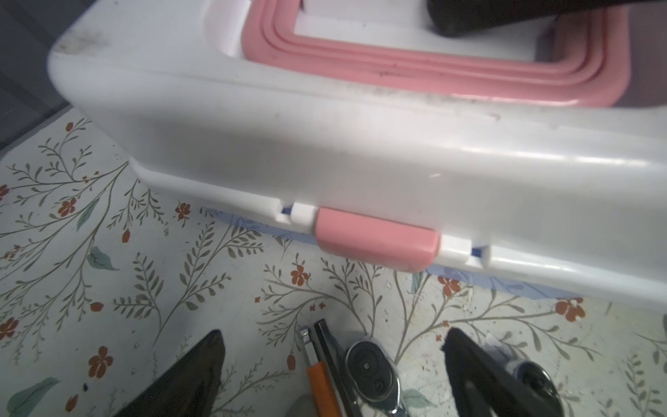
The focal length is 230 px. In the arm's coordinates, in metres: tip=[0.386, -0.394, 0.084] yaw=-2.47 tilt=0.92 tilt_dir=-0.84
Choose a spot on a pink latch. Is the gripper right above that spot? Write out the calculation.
Pink latch: pixel (377, 240)
Where the gripper would land: (340, 338)
Error right in the image ≈ 0.019 m
Error up in the image ≈ 0.032 m
Image right, in the arm's axes = (cos(yaw), sin(yaw)) = (cos(-2.47), sin(-2.47)) = (-0.783, -0.622)
Image up, in the arm's axes = (-sin(yaw), cos(yaw)) = (0.622, -0.783)
Move = error right × image right + error up × image up = 0.019 × (-0.783, -0.622) + 0.032 × (0.622, -0.783) = (0.005, -0.037) m
New position = tip + move = (0.386, -0.394) + (0.005, -0.037) = (0.391, -0.431) m
Distance to move = √(0.005² + (-0.037)²) = 0.037 m
Lined up (within 0.02 m)? 0.037 ≥ 0.02, so no
